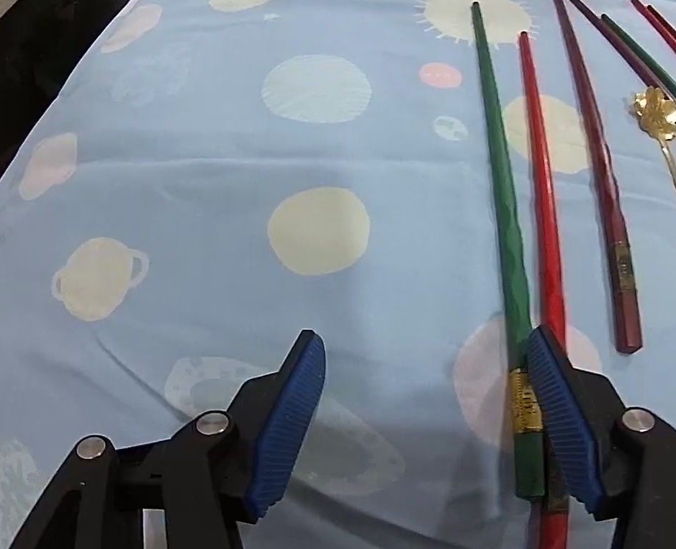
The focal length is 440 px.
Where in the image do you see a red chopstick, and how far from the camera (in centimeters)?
[542,199], 14.8 centimeters

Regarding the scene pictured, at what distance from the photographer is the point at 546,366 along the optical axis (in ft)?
0.321

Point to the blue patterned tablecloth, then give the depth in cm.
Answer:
(278, 183), 16.1 cm

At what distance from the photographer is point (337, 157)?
0.539ft

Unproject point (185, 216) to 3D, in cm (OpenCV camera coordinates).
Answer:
(-5.8, -2.0, 15.9)

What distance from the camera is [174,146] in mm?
175

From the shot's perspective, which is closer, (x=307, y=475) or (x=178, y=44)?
(x=307, y=475)

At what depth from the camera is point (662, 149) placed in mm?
155

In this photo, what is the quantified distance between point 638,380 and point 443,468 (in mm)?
69

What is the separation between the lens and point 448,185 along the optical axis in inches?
6.09

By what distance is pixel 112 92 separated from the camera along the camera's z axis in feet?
0.651

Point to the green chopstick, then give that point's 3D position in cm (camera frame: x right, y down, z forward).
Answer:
[499, 199], at (5.7, -2.6, 15.0)

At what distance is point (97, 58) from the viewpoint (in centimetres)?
21.8

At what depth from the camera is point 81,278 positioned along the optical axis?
152 millimetres

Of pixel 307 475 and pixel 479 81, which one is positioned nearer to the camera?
pixel 307 475

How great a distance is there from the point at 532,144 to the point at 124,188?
0.556ft

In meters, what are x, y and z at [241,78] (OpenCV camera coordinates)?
(-0.048, -0.089, 0.190)

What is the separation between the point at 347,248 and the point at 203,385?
0.065 m

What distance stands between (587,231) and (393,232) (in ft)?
0.234

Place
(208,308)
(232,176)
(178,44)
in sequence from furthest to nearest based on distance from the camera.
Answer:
1. (178,44)
2. (232,176)
3. (208,308)
